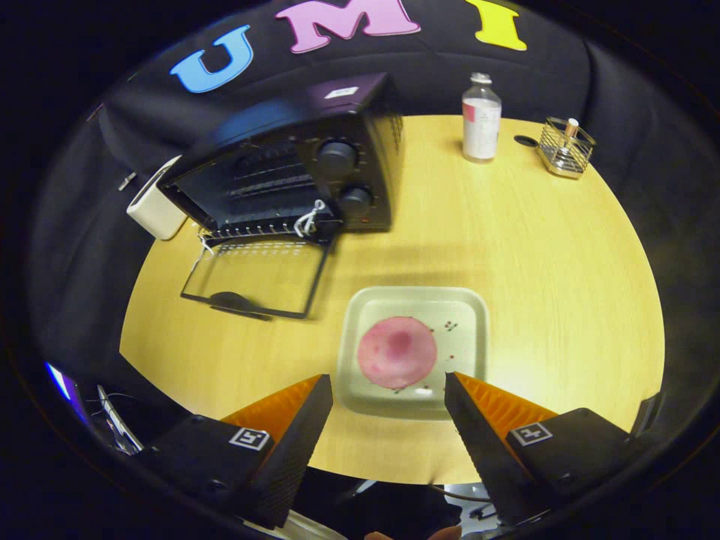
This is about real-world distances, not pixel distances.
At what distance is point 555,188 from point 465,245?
0.219m

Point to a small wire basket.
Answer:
(565, 146)

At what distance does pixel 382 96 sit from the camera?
0.734 ft

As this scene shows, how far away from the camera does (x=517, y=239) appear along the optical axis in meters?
0.269

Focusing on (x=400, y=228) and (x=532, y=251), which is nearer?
(x=532, y=251)

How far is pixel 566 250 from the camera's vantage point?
0.237m

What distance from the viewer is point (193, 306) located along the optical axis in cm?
38.4

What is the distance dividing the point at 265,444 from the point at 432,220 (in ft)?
1.094

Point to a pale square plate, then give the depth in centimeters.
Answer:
[468,307], 25.4 centimeters

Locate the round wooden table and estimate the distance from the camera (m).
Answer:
(558, 285), 0.223 m

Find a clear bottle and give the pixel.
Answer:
(481, 118)

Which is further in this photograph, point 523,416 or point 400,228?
point 400,228

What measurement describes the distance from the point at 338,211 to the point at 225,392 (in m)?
0.341

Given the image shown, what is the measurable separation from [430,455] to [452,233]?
315 millimetres

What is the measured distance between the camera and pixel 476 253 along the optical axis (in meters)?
0.282

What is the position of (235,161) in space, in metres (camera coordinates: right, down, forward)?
(-0.259, -0.253, 0.408)

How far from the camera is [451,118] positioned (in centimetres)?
47.9

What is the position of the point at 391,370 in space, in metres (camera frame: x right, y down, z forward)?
(0.031, 0.122, 0.240)

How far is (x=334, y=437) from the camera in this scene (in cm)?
22.1

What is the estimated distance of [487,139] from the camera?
0.311 metres

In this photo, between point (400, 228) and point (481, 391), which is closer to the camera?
point (481, 391)

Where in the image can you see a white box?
(155,208)

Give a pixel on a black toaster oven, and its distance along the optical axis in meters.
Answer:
(318, 165), 0.217 meters
